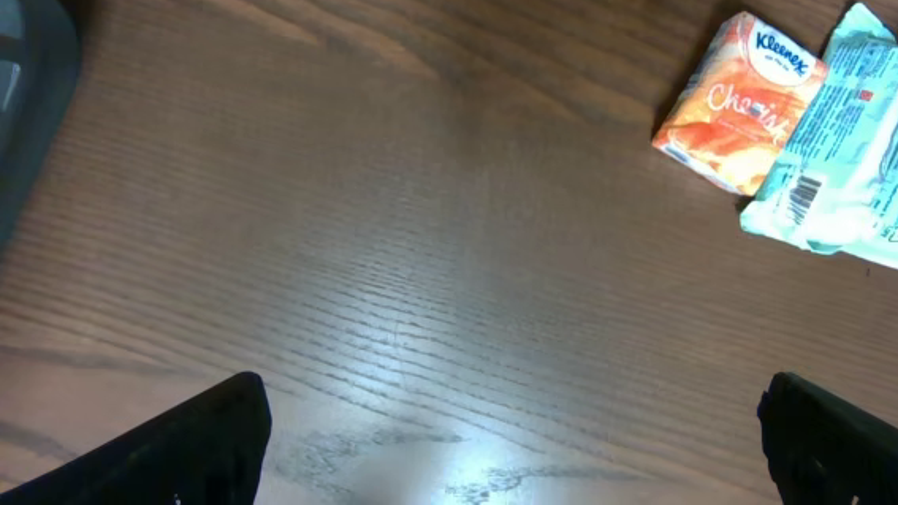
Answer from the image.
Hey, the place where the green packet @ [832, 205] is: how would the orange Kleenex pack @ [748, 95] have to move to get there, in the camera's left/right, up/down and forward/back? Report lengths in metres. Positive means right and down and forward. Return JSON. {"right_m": 0.04, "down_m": 0.05, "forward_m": 0.01}
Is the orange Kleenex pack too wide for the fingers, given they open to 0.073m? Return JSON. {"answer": false}
